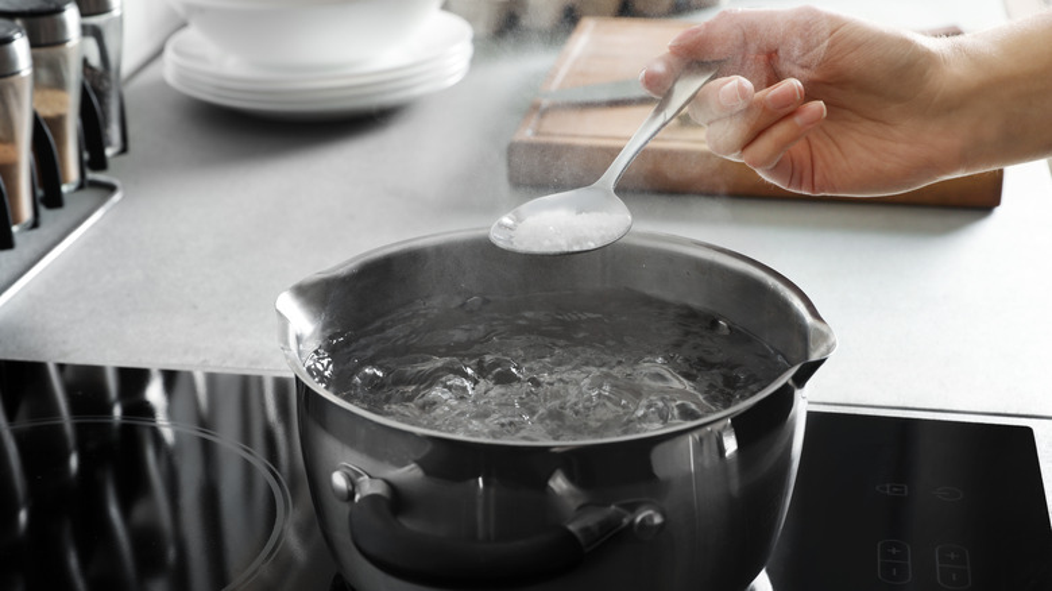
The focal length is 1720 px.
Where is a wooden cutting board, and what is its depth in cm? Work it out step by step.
Location: (673, 151)
Edges: (536, 103), (997, 204)
Apparent size = √((997 - 536)² + (204 - 103)²) = 472 px
Actual size ≈ 27.6 cm
Depth = focal length × actual size / apparent size = 1720 × 27.6 / 472 = 100.6 cm
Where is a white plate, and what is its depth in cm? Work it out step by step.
Location: (349, 76)
Edges: (166, 60), (471, 41)
Apparent size = √((471 - 166)² + (60 - 41)²) = 306 px
Actual size ≈ 19.3 cm
Depth = focal length × actual size / apparent size = 1720 × 19.3 / 306 = 108.5 cm
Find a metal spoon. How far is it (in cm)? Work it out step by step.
Location: (592, 200)
Edges: (517, 251), (719, 65)
Apparent size = √((719 - 517)² + (251 - 65)²) = 275 px
Actual size ≈ 12.1 cm
Depth = focal length × actual size / apparent size = 1720 × 12.1 / 275 = 75.7 cm
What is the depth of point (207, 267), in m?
0.953
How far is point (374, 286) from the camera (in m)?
0.720
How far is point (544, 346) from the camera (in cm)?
73.4
